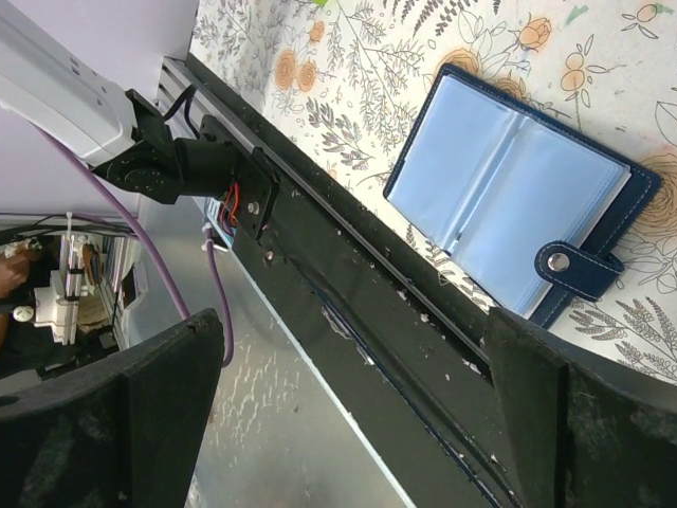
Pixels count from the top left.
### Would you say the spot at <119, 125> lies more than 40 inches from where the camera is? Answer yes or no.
No.

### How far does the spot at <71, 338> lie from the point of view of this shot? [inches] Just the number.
53.5

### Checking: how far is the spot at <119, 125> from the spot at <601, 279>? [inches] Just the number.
14.9

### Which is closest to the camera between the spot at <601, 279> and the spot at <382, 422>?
spot at <601, 279>

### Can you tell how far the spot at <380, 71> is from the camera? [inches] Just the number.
14.0

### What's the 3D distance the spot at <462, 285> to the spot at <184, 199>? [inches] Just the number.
18.9

